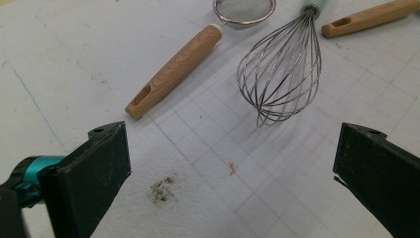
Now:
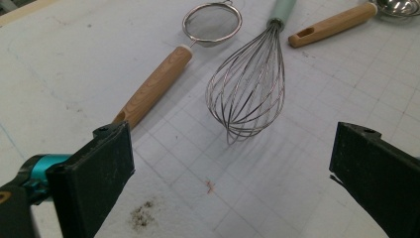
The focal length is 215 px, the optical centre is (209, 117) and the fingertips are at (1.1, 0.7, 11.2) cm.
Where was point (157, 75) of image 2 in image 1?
[185, 52]
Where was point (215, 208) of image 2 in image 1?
[237, 191]
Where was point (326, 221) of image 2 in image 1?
[353, 216]
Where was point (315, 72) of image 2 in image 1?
[348, 65]
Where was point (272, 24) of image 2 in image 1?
[306, 10]
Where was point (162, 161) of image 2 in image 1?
[185, 138]
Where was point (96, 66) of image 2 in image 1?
[122, 40]
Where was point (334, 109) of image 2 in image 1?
[367, 103]
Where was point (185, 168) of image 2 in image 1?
[208, 148]
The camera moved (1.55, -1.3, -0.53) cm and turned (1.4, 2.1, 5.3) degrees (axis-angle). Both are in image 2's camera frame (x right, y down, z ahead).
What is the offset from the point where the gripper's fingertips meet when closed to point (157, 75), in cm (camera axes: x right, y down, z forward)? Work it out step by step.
Same point in image 1: (185, 52)
Lens distortion: small
Corrected for the turn = (185, 52) rotated by (-1.4, -2.1, -5.3) degrees = (172, 60)
Shift in x = 172 - 157 = 15 px
Pixels from centre = 172 - 209 = -37 px
Depth = (focal length * move right - pixels from centre * move ahead) / shift = (215 * 1.55 - (-37) * (-0.53)) / 15 = (333.25 - 19.61) / 15 = 313.64 / 15 = 20.9 cm
Right of the camera = (x - centre x) * depth / focal length = (157 - 209) * 20.9 / 215 = -5.1 cm
Down from the camera = (y - centre y) * depth / focal length = (75 - 117) * 20.9 / 215 = -4.1 cm
From the fingertips = (right, down, depth) - fingertips = (-5.1, -4.1, 20.9) - (1.1, 0.7, 11.2) = (-6.2, -4.8, 9.7) cm
Between the fingers? no
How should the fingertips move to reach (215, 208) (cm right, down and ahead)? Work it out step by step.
Same point in image 1: (237, 191)
Lens distortion: small
Corrected for the turn = (237, 191) rotated by (-1.4, -2.1, -5.3) degrees = (236, 194)
Shift in x = 236 - 215 = 21 px
Pixels from centre = 236 - 209 = 27 px
Depth = (focal length * move right - pixels from centre * move ahead) / shift = (215 * 1.55 - 27 * (-0.53)) / 21 = (333.25 - (-14.31)) / 21 = 347.56 / 21 = 16.6 cm
Right of the camera = (x - centre x) * depth / focal length = (215 - 209) * 16.6 / 215 = 0.5 cm
Down from the camera = (y - centre y) * depth / focal length = (208 - 117) * 16.6 / 215 = 7.0 cm
From the fingertips = (right, down, depth) - fingertips = (0.5, 7.0, 16.6) - (1.1, 0.7, 11.2) = (-0.6, 6.3, 5.4) cm
Between the fingers? no
